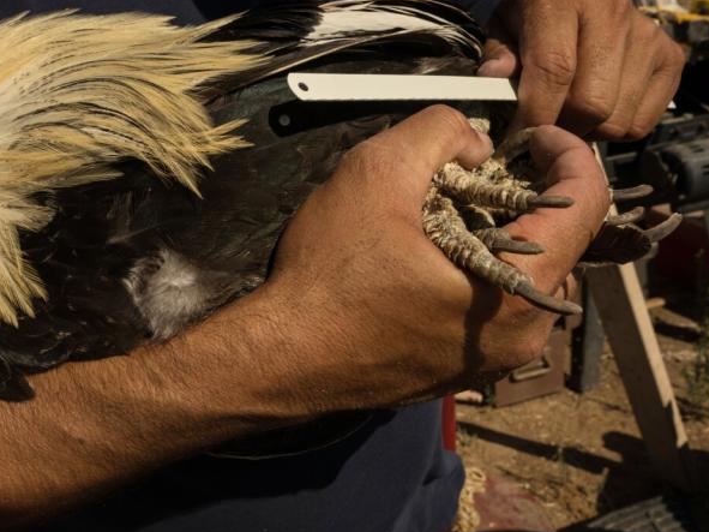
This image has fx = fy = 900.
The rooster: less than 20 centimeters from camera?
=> No
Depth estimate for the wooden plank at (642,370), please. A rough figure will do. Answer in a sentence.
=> I'd say 141 centimeters.
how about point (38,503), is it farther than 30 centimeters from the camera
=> Yes
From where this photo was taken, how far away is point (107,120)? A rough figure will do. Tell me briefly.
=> Looks like 52 centimeters.
